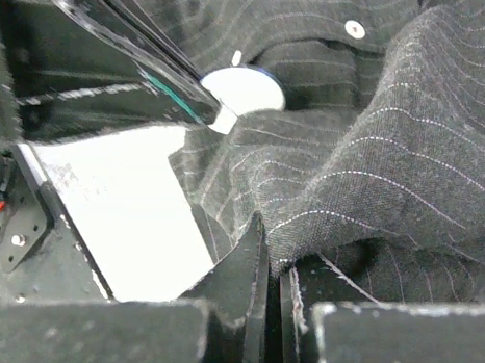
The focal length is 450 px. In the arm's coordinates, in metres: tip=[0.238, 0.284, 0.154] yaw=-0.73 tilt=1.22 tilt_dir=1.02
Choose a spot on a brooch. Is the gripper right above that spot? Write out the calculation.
Brooch: at (246, 91)
Where the gripper would land: (383, 258)
Error right in the image ≈ -0.027 m
Error up in the image ≈ 0.063 m
Image right, in the arm's axes = (cos(yaw), sin(yaw)) = (cos(-0.73), sin(-0.73)) = (0.745, -0.667)
Image up, in the arm's axes = (-sin(yaw), cos(yaw)) = (0.667, 0.745)
Move = error right * image right + error up * image up = -0.027 * (0.745, -0.667) + 0.063 * (0.667, 0.745) = (0.022, 0.065) m
Target = tip + move = (0.238, 0.284) + (0.022, 0.065) = (0.260, 0.349) m
Distance to move = sqrt(0.022^2 + 0.065^2) = 0.069 m
Lined up (within 0.02 m)? 0.069 >= 0.02, so no
